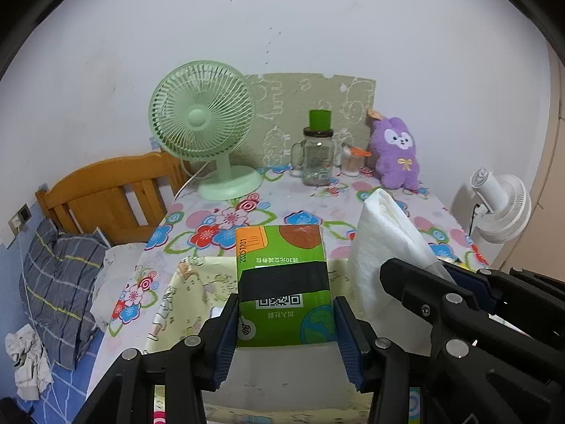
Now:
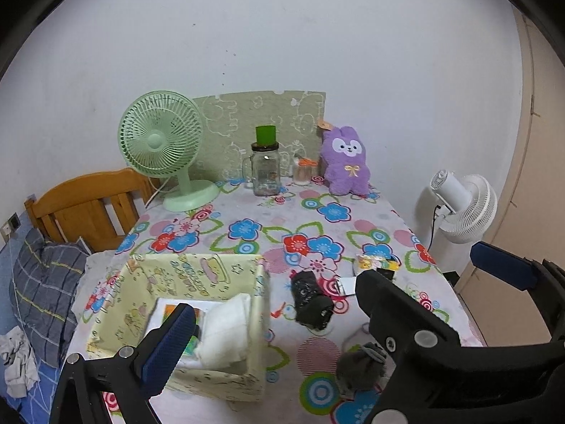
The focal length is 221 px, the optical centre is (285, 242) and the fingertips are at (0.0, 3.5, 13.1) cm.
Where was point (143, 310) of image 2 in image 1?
[198, 326]
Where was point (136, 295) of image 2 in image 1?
[190, 310]
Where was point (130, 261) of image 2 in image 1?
[181, 266]
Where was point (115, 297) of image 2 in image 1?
[167, 317]
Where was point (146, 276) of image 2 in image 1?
[201, 284]
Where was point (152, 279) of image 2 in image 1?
[210, 287]
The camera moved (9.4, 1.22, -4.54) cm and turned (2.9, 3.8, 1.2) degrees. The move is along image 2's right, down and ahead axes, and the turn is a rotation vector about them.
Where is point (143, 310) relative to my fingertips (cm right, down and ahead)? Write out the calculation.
Match in image 1: (198, 326)
Lens distortion: too large to triangulate
Depth by eye ≈ 26.5 cm
Right of the camera ≈ -21.0 cm
Down from the camera ≈ 10.1 cm
Offset = (right, down, depth) − fingertips = (-21.0, 10.1, 26.5) − (0.0, 3.5, 13.1) = (-21.0, 6.6, 13.4) cm
Between the fingers? no
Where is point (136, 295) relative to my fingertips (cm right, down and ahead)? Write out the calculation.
Match in image 1: (190, 310)
Lens distortion: too large to triangulate
Depth by eye ≈ 25.4 cm
Right of the camera ≈ -21.2 cm
Down from the camera ≈ 7.5 cm
Offset = (right, down, depth) − fingertips = (-21.2, 7.5, 25.4) − (0.0, 3.5, 13.1) = (-21.2, 4.0, 12.3) cm
Between the fingers? no
